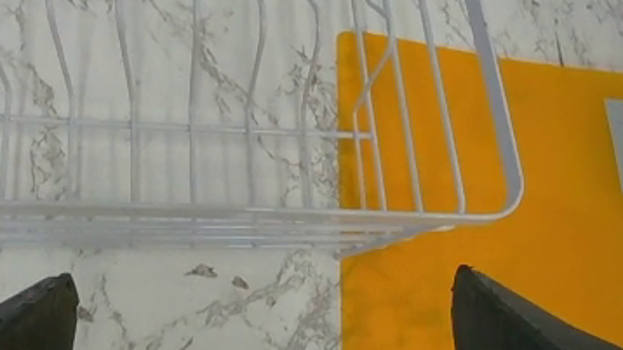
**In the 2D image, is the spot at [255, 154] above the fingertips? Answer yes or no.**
yes

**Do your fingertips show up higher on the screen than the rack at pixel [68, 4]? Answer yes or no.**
no

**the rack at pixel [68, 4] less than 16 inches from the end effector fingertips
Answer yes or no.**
yes

